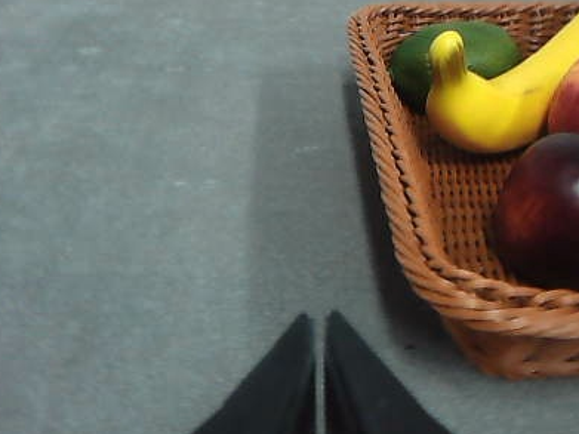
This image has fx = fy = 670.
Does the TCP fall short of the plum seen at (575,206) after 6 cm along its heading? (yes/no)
yes
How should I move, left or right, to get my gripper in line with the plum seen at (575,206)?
right
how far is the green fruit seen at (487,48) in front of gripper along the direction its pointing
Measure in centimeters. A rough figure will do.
30
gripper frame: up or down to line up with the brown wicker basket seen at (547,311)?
down
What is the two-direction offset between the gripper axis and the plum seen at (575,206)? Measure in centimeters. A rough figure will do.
right 10 / down 3
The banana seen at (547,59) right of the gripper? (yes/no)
yes
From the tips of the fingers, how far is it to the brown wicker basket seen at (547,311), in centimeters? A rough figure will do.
11
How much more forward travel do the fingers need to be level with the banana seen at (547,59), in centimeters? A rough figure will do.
28
